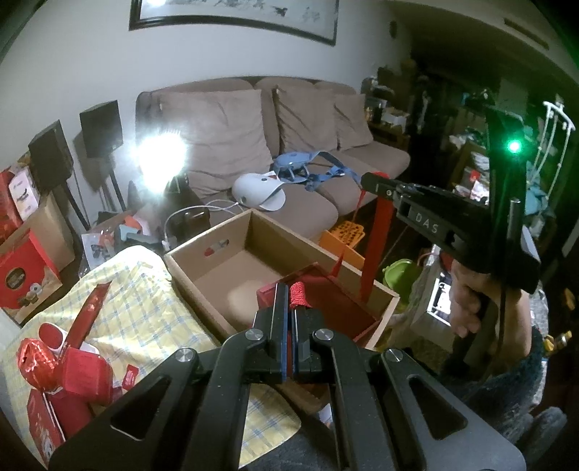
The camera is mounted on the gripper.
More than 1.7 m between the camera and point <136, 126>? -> no
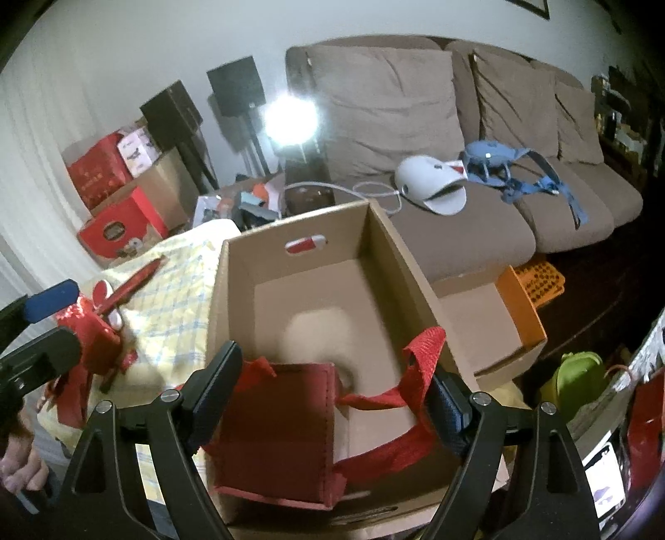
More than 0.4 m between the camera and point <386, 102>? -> yes
